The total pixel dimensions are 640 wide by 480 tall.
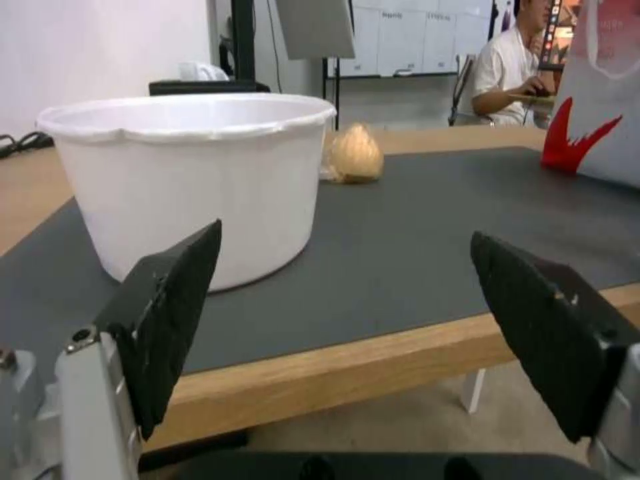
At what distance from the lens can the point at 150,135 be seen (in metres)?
0.19

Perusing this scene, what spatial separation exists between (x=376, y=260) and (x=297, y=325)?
0.10 meters

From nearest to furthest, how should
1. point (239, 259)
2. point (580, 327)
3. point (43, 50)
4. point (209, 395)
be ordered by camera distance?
point (580, 327) → point (209, 395) → point (239, 259) → point (43, 50)

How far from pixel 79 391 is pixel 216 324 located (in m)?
0.15

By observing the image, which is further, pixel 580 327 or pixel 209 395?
pixel 209 395

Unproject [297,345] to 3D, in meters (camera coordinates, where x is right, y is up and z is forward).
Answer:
(-0.014, -0.049, 0.203)

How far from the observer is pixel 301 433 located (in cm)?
113.3

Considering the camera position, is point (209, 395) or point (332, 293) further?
point (332, 293)

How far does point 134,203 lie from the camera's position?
210 millimetres

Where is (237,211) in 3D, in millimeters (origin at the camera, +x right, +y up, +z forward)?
(-57, 15, 225)

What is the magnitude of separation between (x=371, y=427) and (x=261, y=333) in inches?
41.90

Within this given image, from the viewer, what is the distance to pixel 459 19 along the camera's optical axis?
302.5 cm

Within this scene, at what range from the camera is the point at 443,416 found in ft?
3.87

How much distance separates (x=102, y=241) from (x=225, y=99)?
0.658 ft

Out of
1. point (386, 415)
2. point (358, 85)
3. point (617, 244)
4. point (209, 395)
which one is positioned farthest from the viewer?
point (358, 85)

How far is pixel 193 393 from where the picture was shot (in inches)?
6.98

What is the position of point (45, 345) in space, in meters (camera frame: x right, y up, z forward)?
(-0.167, -0.047, 0.195)

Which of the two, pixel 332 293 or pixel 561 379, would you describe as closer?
pixel 561 379

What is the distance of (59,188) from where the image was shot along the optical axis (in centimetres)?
44.0

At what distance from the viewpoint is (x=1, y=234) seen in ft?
1.05

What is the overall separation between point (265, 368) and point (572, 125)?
1.817 ft

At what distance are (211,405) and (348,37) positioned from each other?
178.8 cm

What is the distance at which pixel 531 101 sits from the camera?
166.5cm
